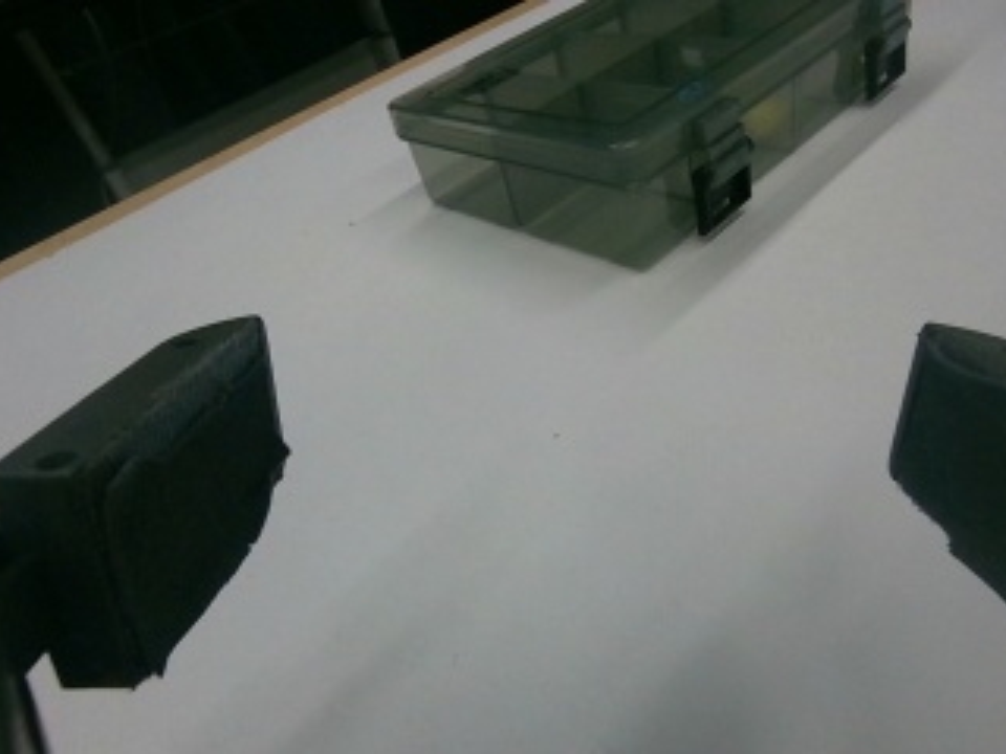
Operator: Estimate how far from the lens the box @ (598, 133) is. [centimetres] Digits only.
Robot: 21.4
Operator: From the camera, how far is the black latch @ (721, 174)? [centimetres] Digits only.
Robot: 22.4
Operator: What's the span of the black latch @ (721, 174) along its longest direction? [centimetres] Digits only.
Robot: 4.0
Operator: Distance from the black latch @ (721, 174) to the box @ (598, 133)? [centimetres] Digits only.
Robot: 4.4
